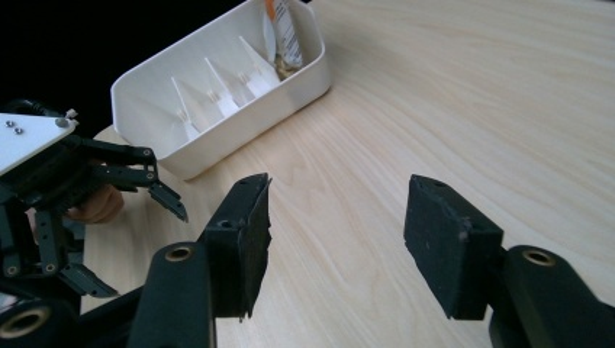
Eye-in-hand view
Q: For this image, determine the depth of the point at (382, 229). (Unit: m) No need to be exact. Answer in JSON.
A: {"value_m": 0.25}
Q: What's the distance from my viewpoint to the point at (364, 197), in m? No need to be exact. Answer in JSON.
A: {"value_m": 0.27}
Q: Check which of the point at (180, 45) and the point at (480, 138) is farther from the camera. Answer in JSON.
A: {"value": "point at (180, 45)"}
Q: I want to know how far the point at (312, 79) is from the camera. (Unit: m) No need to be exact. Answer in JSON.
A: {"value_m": 0.35}
